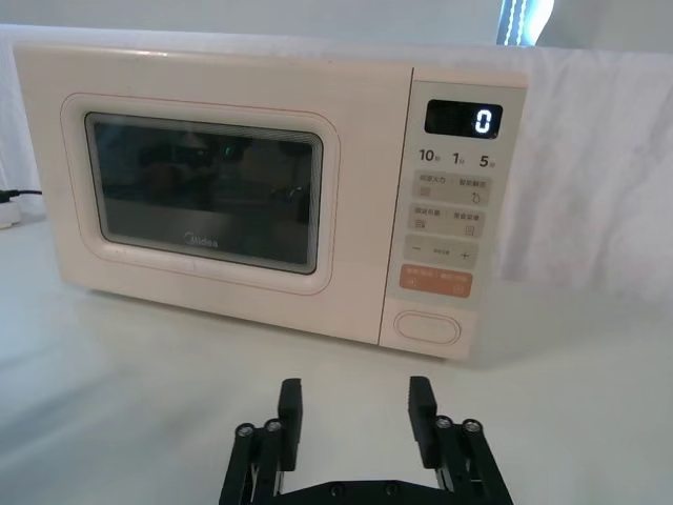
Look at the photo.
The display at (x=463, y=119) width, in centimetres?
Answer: I'd estimate 2.4 centimetres.
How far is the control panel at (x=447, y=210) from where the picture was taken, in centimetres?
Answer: Somewhere near 32.2 centimetres.
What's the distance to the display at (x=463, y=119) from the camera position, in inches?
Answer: Roughly 11.7 inches.
